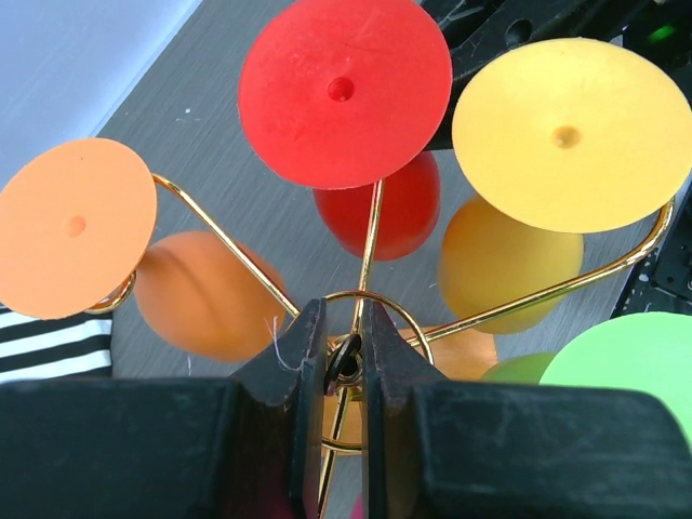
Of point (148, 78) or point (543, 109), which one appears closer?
point (543, 109)

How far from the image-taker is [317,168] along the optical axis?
0.14 metres

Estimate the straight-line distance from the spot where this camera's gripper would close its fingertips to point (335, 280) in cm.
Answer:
34.5

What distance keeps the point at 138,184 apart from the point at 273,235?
35.4 centimetres

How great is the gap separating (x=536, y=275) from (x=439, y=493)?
0.18 m

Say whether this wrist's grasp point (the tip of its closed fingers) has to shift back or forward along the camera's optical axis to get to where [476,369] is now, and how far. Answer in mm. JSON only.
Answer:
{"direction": "forward", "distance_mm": 273}

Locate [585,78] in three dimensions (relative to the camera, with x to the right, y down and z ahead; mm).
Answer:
(81, -62, 142)

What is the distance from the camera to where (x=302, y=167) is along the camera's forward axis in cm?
14.6

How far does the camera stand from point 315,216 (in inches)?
20.52

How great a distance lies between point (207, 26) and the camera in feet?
2.10

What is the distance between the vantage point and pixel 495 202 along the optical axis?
137mm

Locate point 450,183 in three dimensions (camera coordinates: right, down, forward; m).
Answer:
(0.124, -0.093, 0.508)

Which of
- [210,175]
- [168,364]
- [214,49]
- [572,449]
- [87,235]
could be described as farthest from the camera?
[214,49]

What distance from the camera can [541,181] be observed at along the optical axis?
13.7cm

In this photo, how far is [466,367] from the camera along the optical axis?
16.72 inches

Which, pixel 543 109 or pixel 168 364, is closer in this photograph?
pixel 543 109

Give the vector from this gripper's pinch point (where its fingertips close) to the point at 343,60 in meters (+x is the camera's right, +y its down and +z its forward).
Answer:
(0.001, -0.088, 0.000)

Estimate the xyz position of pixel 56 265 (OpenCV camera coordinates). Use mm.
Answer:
(-114, 2, 165)

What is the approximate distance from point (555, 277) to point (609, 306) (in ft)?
1.00

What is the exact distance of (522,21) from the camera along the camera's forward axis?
6.13 inches

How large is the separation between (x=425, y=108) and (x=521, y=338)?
36.6 centimetres

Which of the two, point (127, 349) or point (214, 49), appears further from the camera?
point (214, 49)

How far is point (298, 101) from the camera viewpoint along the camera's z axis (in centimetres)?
15.0

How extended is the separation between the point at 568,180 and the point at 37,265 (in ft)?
0.65

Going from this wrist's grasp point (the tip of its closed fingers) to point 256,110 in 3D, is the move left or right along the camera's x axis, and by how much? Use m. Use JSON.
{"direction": "left", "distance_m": 0.030}

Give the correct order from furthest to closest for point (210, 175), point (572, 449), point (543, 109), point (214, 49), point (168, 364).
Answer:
point (214, 49)
point (210, 175)
point (168, 364)
point (543, 109)
point (572, 449)

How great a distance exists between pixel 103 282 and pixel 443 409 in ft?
0.52
